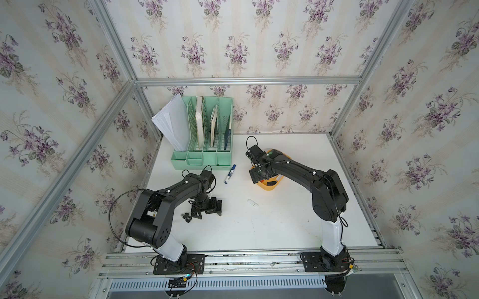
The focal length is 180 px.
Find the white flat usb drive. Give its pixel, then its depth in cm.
(273, 203), 92.3 cm
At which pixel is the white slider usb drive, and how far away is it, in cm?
(238, 222), 85.9 cm
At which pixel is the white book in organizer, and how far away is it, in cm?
(199, 113), 94.5 cm
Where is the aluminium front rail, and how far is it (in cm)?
(383, 261), 76.9 cm
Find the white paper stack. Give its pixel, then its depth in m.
(173, 120), 0.971 m
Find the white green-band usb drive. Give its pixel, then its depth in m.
(255, 197), 0.930 m
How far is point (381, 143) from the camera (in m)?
0.880
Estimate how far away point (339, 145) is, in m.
1.230
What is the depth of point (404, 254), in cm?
76.0
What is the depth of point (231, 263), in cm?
75.9
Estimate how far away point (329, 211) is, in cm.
50.7
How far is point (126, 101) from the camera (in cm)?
86.0
